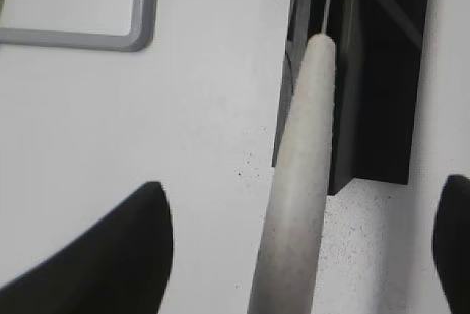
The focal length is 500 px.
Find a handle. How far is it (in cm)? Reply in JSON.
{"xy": [292, 227], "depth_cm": 14.6}
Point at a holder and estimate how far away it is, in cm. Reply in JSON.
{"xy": [379, 43], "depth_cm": 27.1}
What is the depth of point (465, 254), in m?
0.102
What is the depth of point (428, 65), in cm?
28.2
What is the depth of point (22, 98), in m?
0.323
